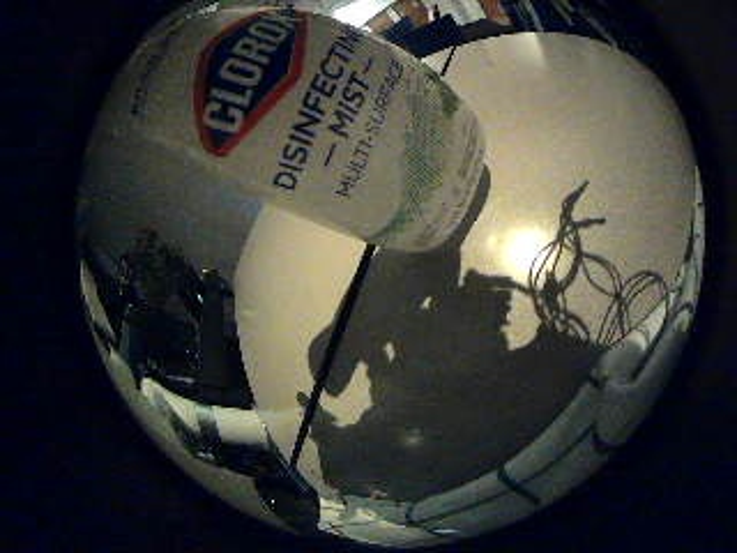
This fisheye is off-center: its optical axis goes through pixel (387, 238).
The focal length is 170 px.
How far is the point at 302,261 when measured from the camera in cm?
20.6

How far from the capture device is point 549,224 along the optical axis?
0.241 feet

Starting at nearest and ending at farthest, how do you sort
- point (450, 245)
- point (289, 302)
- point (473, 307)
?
point (473, 307), point (450, 245), point (289, 302)

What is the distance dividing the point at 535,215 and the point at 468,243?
0.044 metres

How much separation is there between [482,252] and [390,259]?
0.067 m

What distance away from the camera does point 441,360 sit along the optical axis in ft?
0.262

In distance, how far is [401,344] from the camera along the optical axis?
0.319 ft

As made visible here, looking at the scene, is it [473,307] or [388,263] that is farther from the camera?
[388,263]

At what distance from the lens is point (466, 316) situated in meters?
0.084

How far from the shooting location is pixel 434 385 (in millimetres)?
74

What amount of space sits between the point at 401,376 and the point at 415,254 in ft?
0.267

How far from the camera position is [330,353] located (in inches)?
4.94

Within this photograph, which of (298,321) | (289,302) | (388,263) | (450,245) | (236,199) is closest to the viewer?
(450,245)

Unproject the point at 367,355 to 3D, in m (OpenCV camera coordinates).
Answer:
(-0.017, 0.087, 0.107)

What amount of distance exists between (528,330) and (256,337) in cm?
35.2

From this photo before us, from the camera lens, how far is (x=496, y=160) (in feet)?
0.360

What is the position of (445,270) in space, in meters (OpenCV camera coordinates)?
(0.034, 0.023, 0.103)

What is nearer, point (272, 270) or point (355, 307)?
point (355, 307)

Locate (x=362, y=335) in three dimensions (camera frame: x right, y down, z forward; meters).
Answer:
(-0.021, 0.076, 0.117)

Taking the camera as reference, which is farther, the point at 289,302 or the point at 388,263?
the point at 289,302

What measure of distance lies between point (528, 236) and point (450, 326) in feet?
0.217

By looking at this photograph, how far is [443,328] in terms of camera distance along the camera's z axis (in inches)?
3.46

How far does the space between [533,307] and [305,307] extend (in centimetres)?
19.3
